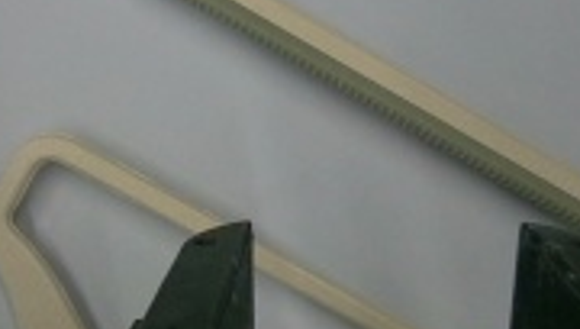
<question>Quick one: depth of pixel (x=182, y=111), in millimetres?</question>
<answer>190 millimetres, roughly.</answer>
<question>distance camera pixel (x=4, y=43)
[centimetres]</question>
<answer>19.2 centimetres.</answer>
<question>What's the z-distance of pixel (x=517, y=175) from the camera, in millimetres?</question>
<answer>Around 189 millimetres.</answer>
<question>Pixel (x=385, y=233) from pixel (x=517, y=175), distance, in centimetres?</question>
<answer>Around 4.0 centimetres, point to point.</answer>
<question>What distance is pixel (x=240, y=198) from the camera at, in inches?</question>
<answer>About 7.3 inches from the camera.</answer>
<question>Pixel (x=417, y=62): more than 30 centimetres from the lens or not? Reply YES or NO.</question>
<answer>NO</answer>
